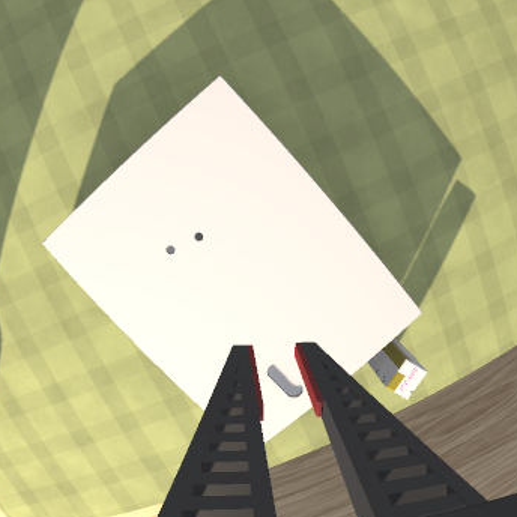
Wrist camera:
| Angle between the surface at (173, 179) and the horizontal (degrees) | 0° |
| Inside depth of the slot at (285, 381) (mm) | 3 millimeters |
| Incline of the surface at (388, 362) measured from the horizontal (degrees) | 90° |
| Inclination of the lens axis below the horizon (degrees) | 78° |
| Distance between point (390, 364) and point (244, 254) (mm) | 122 millimeters |
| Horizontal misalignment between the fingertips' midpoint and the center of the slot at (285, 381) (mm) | 83 millimeters |
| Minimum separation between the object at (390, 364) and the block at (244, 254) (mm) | 14 millimeters |
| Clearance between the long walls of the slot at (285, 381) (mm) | 11 millimeters |
